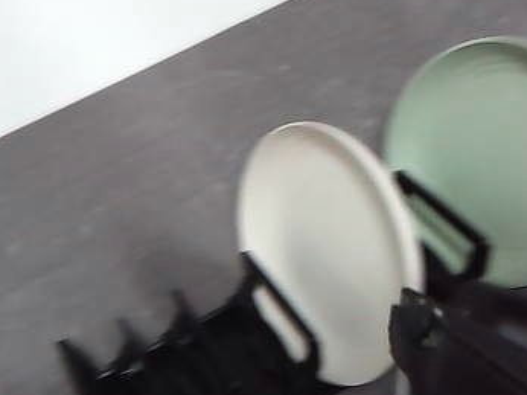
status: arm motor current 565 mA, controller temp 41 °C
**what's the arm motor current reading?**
565 mA

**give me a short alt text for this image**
blurry close-up of a cream plate and a green plate propped in a black rack on a grey surface.

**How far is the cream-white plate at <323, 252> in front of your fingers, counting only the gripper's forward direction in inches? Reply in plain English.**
15 in more.

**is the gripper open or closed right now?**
it's hard to tell, since the dark parts at the bottom are blurry and blend together.

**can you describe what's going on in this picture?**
a cream-white plate and a pale green plate are standing tilted in what looks like a black rack on a dark grey surface. there's a plain white area in the top left corner, and the whole shot is a bit blurry.

